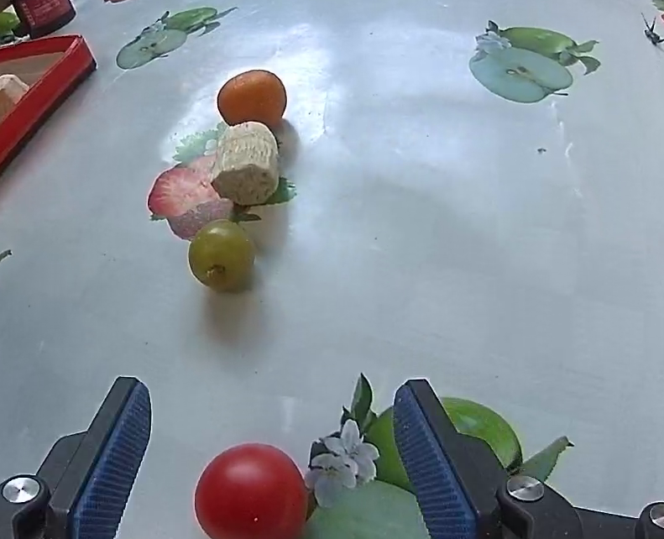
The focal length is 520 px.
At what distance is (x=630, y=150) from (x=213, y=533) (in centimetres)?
23.8

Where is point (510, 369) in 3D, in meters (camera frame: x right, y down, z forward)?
(0.061, 0.034, 0.165)

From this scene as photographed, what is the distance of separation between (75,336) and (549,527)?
19.0 centimetres

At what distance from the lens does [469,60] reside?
27.6cm

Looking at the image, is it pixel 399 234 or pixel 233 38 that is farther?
pixel 233 38

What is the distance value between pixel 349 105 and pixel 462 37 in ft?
0.32

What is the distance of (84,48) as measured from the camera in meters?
0.33

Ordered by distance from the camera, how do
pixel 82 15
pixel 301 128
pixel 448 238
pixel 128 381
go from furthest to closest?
pixel 82 15 → pixel 301 128 → pixel 448 238 → pixel 128 381

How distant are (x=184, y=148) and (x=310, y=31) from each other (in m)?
0.13

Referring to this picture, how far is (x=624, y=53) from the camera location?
0.27 metres

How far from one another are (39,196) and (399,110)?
0.21 m

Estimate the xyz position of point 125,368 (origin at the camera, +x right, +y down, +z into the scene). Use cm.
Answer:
(-7.8, 3.9, 18.4)

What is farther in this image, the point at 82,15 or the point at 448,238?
the point at 82,15

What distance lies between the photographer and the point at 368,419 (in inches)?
6.39

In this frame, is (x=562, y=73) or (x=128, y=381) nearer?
(x=128, y=381)

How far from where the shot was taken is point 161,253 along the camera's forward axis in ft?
0.72

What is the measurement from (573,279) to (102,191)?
0.751 ft

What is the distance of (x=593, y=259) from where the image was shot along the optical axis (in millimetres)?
186

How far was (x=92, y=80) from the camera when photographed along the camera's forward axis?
338 millimetres

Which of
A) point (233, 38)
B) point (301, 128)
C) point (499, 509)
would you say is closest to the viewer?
point (499, 509)

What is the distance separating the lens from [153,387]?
0.586ft

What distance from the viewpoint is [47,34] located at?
0.43m

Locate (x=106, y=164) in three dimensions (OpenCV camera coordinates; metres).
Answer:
(-0.125, -0.059, 0.266)
